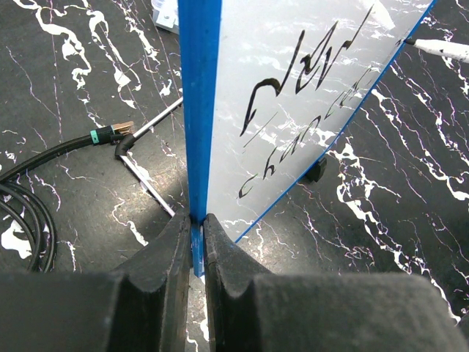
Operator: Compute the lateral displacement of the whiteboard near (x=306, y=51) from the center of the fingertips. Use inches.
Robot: 1.4 inches right
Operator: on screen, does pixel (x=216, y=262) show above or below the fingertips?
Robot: below
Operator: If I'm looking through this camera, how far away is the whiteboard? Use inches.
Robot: 3.8 inches
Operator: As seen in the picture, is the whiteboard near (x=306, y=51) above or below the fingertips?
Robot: above
